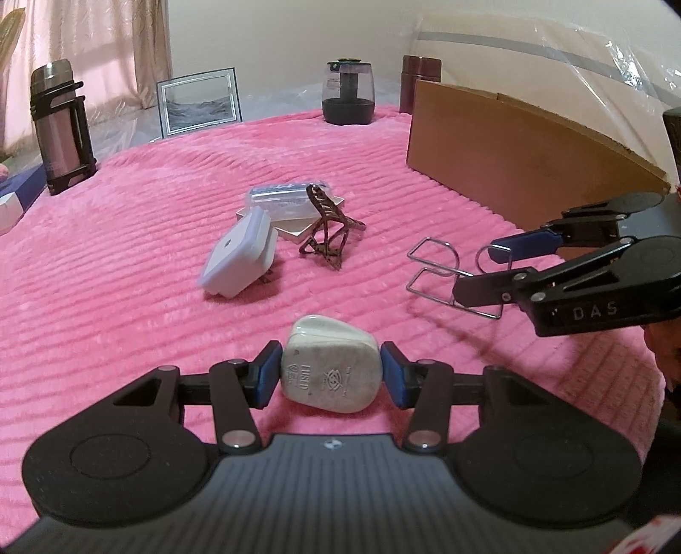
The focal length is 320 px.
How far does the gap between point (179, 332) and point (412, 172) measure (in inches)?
14.04

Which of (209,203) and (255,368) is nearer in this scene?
(255,368)

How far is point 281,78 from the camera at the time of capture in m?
1.241

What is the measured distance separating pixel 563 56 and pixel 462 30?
560 millimetres

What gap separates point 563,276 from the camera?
0.393ft

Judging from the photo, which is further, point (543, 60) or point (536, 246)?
point (543, 60)

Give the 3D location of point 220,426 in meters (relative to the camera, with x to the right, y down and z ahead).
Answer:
(-0.026, 0.037, 0.066)

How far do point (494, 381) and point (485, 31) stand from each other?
5.234 feet

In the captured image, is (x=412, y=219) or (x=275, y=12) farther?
(x=275, y=12)

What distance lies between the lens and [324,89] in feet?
2.134

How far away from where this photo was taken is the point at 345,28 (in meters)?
1.216

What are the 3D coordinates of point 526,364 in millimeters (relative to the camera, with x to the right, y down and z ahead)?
(131, 63, 180)

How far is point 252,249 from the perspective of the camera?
0.697 feet

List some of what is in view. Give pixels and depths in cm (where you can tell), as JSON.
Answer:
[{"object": "pink blanket", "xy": [127, 276], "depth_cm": 25.9}, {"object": "dark glass jar", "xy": [347, 91]}, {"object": "maroon box", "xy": [421, 67], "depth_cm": 69.6}, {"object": "steel thermos", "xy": [59, 128]}, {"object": "white three-pin plug", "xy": [329, 366], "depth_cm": 13.8}, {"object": "clear case", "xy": [285, 200]}]

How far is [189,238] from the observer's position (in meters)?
0.308

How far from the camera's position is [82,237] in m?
0.318

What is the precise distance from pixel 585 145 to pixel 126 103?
2.196 meters

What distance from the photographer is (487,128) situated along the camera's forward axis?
0.967 ft
